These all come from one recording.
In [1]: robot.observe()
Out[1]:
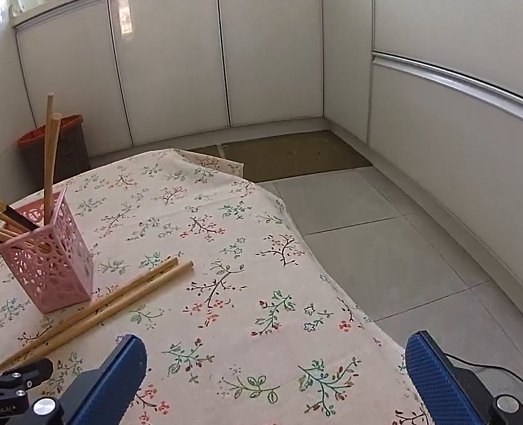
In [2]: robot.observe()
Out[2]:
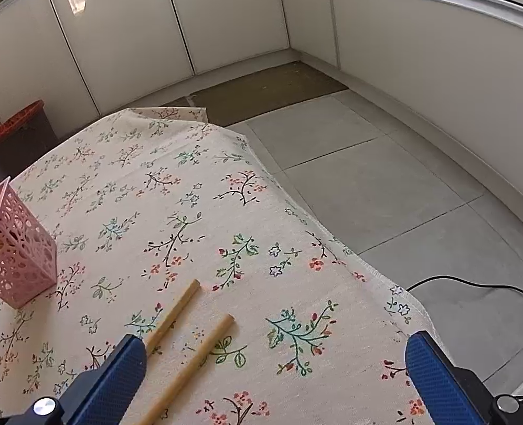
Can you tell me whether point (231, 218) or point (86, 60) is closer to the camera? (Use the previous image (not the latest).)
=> point (231, 218)
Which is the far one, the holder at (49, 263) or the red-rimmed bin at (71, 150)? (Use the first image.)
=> the red-rimmed bin
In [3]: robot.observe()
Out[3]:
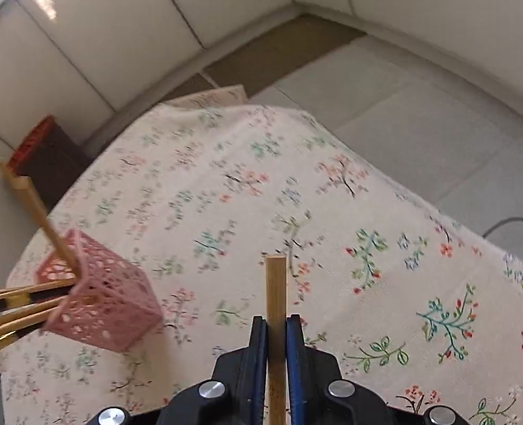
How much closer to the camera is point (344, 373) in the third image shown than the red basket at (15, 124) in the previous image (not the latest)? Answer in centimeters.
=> 56.7 centimetres
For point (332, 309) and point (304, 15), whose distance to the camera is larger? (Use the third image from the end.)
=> point (304, 15)
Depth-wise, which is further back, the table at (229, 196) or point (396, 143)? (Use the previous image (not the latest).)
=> point (396, 143)
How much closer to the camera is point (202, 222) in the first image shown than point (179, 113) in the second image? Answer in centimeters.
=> 19.9 centimetres
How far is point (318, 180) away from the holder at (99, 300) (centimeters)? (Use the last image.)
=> 22.2 centimetres
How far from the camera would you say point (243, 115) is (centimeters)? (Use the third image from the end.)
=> 129.3 centimetres
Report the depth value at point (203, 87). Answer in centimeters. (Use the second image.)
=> 124.6 centimetres
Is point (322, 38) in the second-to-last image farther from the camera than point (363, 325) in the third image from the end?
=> yes
